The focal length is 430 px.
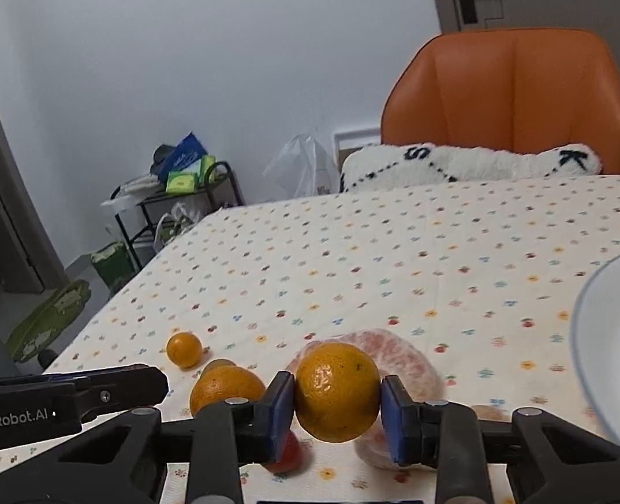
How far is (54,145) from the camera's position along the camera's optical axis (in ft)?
7.369

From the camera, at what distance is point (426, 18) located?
1.408 meters

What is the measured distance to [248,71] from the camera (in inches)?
67.81

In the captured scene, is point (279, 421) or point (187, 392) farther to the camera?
point (187, 392)

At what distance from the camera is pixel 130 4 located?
168.1cm

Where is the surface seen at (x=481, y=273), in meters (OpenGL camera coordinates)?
(0.128, -0.015, -0.305)

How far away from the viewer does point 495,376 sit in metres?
0.217

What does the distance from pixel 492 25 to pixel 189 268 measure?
1.465 metres

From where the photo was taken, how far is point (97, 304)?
214.7cm

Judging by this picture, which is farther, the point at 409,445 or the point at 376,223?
the point at 376,223

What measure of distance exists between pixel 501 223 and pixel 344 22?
4.719ft

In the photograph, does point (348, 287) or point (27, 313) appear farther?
point (27, 313)

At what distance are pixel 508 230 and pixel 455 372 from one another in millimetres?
174

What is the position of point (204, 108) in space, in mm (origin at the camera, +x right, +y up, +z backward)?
(-491, 662, -1870)

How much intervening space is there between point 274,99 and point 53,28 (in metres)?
1.406

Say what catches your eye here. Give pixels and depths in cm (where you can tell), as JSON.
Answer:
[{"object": "round orange", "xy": [337, 391], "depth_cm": 12.7}, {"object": "white ceramic bowl", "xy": [617, 314], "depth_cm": 19.6}, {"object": "small red fruit", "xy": [291, 454]}]

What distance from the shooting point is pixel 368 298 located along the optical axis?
31.3 cm

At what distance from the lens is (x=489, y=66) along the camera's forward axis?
0.705m
